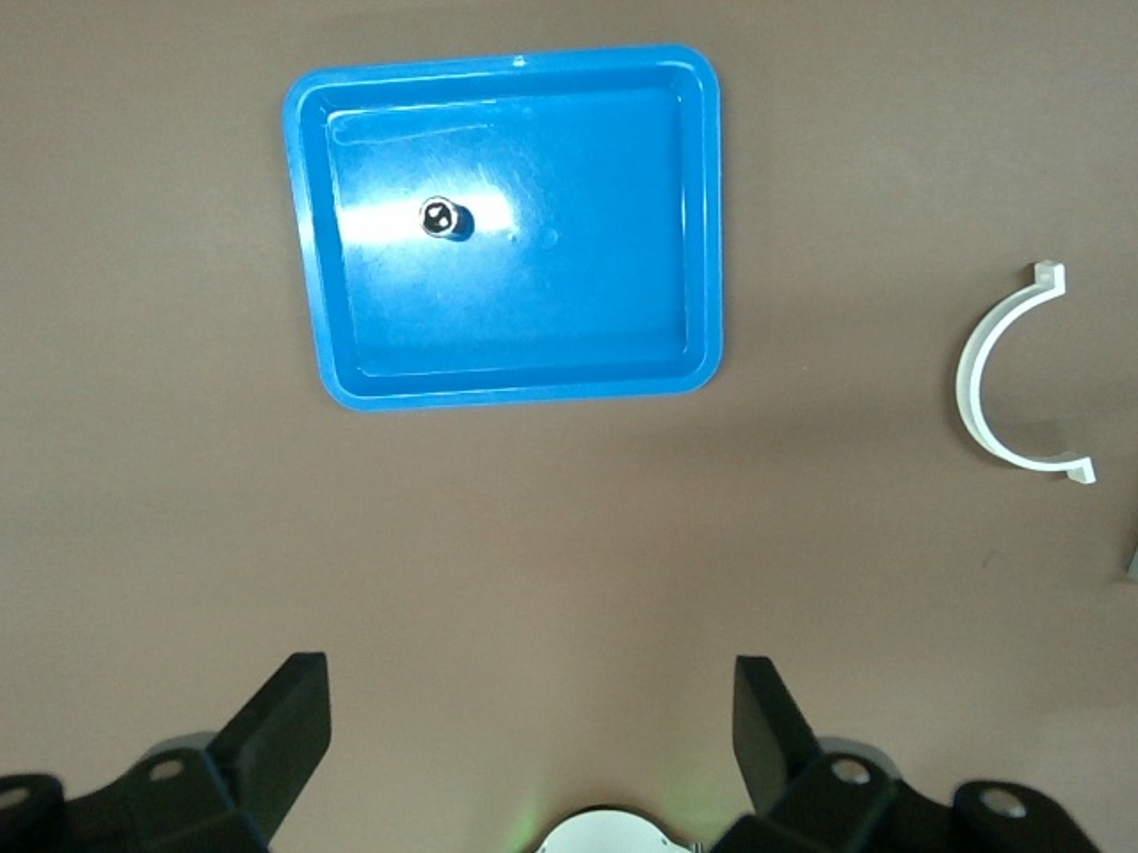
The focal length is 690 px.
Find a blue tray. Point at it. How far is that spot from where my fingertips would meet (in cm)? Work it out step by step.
Where the fingertips would meet: pixel (531, 694), depth ≈ 16.4 cm
Blue tray: pixel (507, 214), depth ≈ 56.4 cm
Forward = object depth - fingertip depth = 56.4 - 16.4 = 40.0 cm
Right of the fingertips ≈ -4.4 cm
Down from the fingertips ≈ -24.3 cm
Straight-line distance = √(forward² + right² + down²) = √(40.0² + (-4.4)² + (-24.3)²) = 47.0 cm
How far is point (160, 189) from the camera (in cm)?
55.9
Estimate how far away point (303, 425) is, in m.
0.607
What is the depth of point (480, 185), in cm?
55.8
